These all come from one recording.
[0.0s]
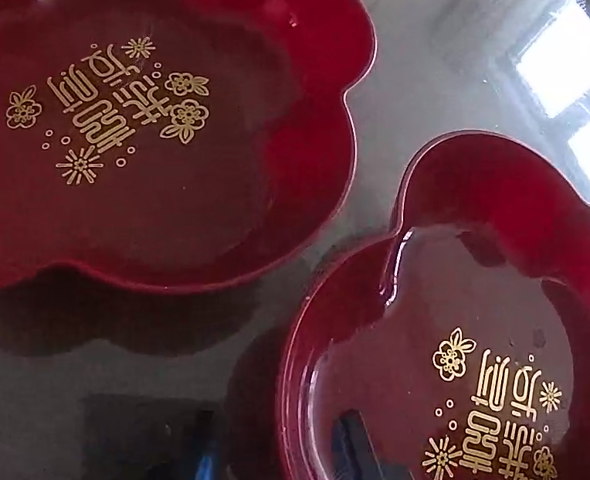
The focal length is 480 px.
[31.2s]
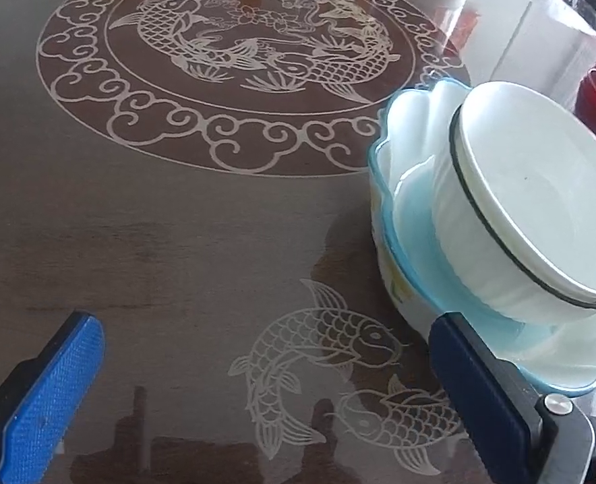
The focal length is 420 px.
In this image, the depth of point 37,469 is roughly 6.5cm.
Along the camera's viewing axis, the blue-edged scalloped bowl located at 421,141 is 21.3cm out.
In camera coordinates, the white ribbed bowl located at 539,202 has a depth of 18.1cm.
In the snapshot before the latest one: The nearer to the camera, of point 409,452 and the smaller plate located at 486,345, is point 409,452.
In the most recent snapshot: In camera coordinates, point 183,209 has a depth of 19.6cm.
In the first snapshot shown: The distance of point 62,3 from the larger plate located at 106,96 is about 5.5cm.
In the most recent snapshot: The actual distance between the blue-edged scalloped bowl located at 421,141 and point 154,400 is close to 18.0cm.
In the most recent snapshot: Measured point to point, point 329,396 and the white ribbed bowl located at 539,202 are 13.5cm apart.
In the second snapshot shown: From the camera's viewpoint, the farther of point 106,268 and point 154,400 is point 106,268.
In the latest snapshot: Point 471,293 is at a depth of 16.2cm.
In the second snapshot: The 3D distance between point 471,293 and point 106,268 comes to 15.8cm.
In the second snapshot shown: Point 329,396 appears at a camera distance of 16.5cm.
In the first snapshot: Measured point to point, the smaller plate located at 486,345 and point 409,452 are 4.9cm apart.
